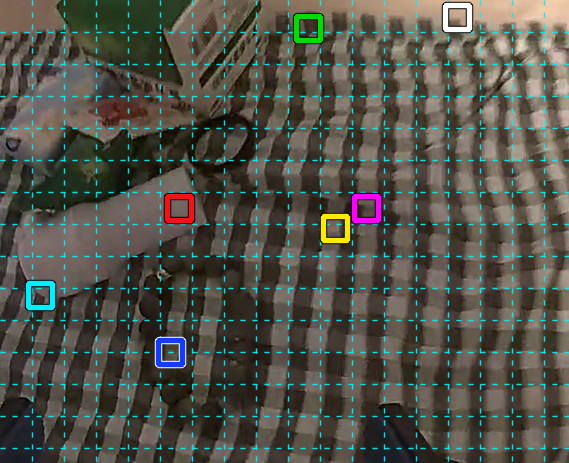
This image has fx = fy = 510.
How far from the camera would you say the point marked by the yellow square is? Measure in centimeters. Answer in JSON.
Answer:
{"estimate_cm": 25}
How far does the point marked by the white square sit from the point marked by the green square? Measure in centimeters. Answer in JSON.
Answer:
{"estimate_cm": 10}
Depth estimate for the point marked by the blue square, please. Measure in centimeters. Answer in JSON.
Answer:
{"estimate_cm": 24}
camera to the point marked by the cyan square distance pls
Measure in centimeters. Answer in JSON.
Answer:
{"estimate_cm": 24}
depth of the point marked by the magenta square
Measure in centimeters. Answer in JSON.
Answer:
{"estimate_cm": 26}
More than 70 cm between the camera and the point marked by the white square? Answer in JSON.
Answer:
{"estimate": false}
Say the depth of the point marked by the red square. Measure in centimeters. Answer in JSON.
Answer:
{"estimate_cm": 25}
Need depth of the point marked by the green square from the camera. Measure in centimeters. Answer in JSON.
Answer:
{"estimate_cm": 30}
